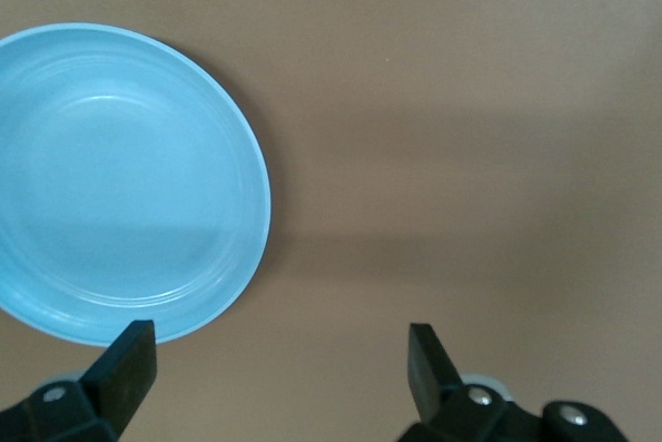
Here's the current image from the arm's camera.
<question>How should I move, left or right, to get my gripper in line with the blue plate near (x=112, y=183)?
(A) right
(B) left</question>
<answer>B</answer>
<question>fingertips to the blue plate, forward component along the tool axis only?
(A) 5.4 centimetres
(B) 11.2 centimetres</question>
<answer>B</answer>
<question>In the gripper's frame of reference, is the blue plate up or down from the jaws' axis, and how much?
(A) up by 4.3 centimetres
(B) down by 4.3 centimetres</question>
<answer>A</answer>
